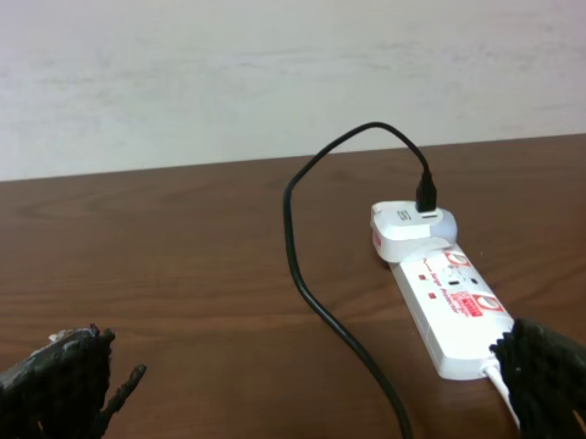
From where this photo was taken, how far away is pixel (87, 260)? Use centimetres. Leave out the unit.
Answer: 42.5
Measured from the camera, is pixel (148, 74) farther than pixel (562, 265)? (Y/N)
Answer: Y
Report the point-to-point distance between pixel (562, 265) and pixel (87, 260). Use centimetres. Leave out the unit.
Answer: 47.9
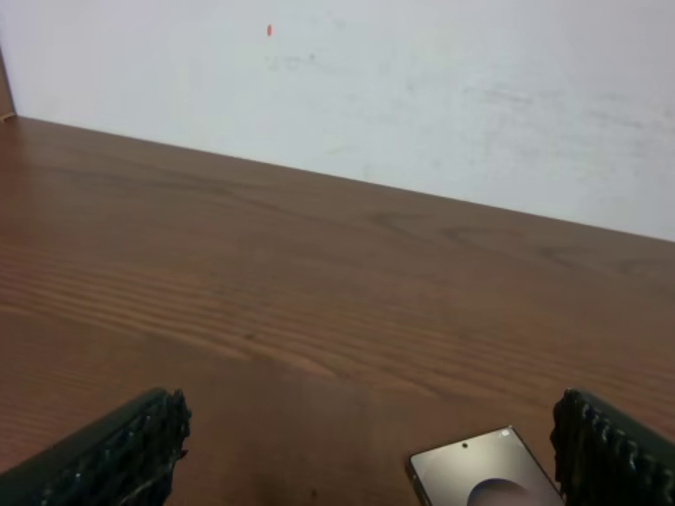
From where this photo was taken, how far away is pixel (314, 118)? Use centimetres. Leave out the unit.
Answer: 58.1
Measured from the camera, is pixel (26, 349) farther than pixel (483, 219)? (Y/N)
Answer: N
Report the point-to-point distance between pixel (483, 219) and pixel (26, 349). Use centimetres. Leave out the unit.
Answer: 47.0
